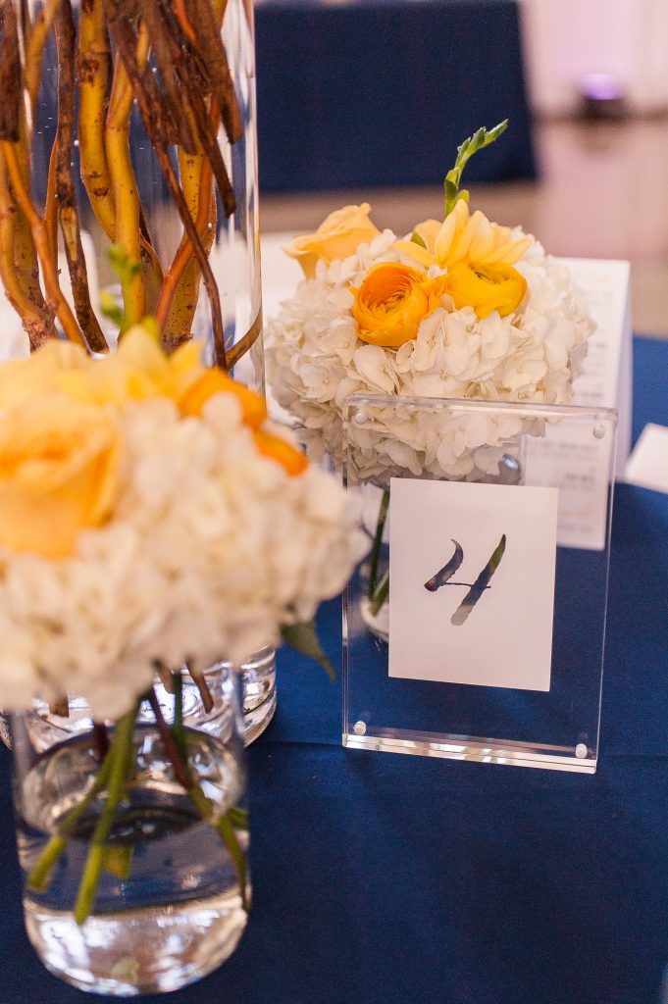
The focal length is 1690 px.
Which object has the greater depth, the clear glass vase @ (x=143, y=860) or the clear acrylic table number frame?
clear acrylic table number frame
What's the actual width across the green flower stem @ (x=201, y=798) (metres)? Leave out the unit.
0.006
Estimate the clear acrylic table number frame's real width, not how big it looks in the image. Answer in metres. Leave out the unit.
0.130
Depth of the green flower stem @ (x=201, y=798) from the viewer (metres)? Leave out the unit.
0.704
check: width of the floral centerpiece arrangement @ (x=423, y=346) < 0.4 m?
Yep
